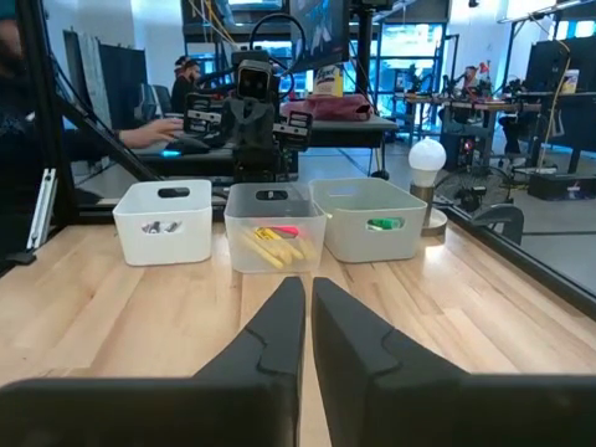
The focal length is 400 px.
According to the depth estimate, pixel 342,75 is 137 cm from the camera.
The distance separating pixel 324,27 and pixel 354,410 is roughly 110 cm.
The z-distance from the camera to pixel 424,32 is 487 cm.
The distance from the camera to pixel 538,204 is 373 cm.
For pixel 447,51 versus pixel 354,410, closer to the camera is pixel 354,410.
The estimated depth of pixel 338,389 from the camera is 8 cm.
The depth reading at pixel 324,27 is 104 cm.
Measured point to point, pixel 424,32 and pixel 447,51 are 36 cm apart.
